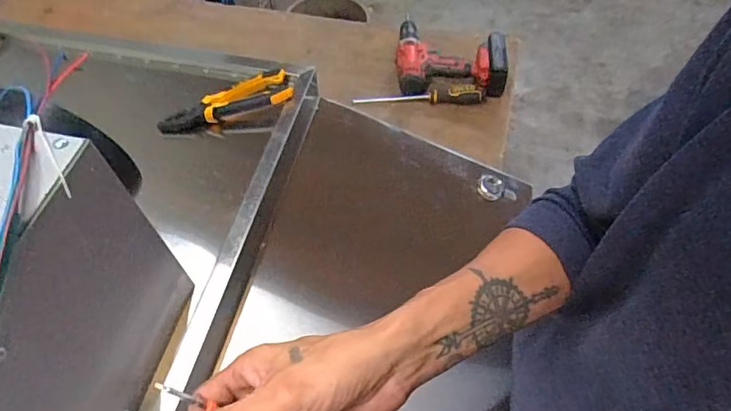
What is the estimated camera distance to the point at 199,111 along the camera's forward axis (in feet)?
2.00

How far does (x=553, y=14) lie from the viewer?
86.07 inches

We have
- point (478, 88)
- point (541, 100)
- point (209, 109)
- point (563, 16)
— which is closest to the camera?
point (209, 109)

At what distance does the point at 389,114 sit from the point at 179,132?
0.44 metres

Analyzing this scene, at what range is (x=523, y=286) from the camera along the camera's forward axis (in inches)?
15.13

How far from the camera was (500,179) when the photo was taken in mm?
719

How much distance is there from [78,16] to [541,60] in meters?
1.65

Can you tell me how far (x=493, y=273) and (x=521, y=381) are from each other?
0.472ft

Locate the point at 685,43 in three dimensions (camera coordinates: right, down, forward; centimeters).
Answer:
(133.6, -67.7, 209.7)

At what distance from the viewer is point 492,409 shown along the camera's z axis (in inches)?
26.96

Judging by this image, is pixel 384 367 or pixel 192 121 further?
pixel 192 121

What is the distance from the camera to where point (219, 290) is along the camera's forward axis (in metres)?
0.50

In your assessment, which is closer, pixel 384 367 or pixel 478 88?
pixel 384 367

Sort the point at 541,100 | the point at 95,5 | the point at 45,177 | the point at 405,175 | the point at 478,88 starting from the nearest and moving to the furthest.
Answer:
the point at 45,177, the point at 405,175, the point at 478,88, the point at 95,5, the point at 541,100

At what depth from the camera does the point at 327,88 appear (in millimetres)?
1009

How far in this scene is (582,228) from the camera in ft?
1.31

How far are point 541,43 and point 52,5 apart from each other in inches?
68.60

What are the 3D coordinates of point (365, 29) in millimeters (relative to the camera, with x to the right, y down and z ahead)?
(-1, -377, 1078)

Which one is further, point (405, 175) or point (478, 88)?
point (478, 88)

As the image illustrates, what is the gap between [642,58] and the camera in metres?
2.06

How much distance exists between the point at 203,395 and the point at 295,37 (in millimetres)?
892

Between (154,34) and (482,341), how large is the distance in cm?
101.6

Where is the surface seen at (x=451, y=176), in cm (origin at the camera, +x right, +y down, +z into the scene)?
(12.1, -4.1, 70.4)
